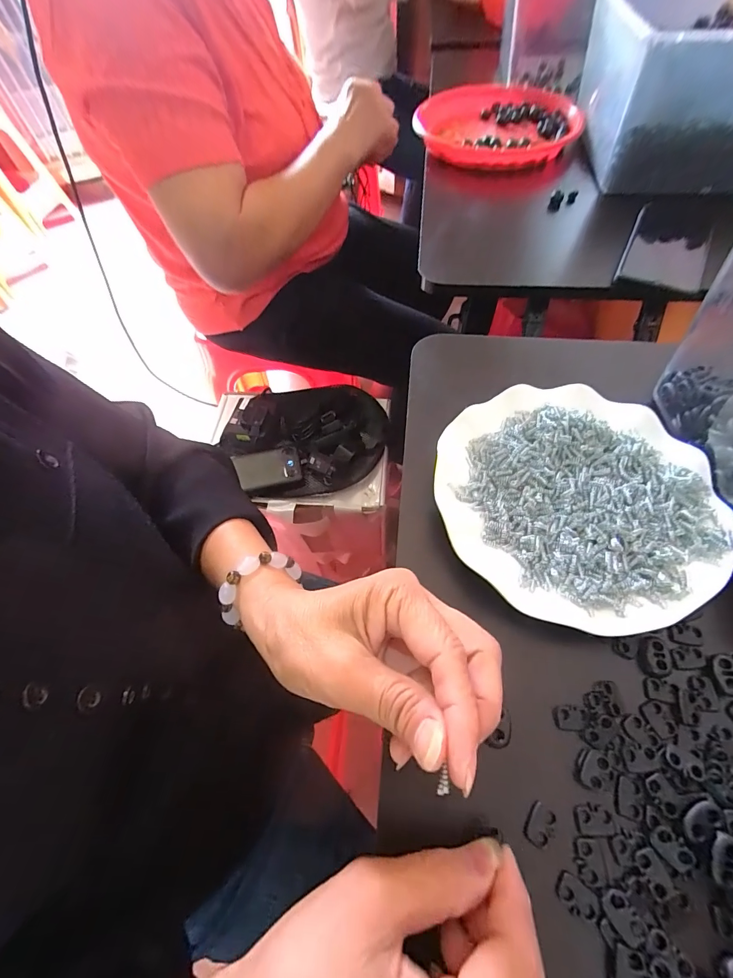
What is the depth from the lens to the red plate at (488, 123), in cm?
60.0
